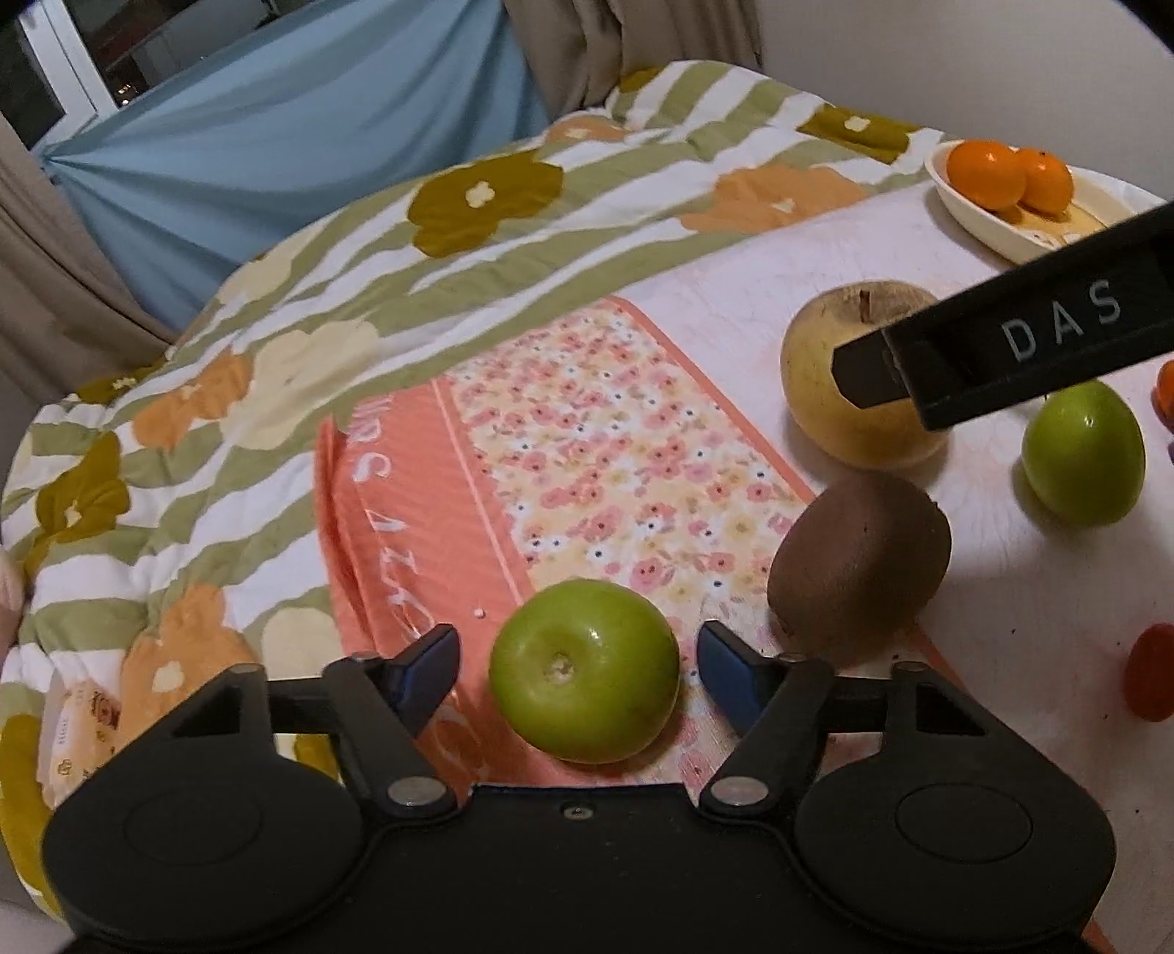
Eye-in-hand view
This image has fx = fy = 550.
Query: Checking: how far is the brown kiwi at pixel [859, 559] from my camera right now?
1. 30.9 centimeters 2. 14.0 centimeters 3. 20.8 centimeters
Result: 2
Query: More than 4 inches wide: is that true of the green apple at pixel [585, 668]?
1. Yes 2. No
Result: 2
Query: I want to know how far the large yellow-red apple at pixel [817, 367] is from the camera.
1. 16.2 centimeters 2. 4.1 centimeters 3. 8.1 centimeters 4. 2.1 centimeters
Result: 1
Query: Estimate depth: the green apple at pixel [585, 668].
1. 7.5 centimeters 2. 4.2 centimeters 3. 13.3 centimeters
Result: 3
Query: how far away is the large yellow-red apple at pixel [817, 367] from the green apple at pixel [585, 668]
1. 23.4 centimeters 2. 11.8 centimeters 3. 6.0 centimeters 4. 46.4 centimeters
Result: 2
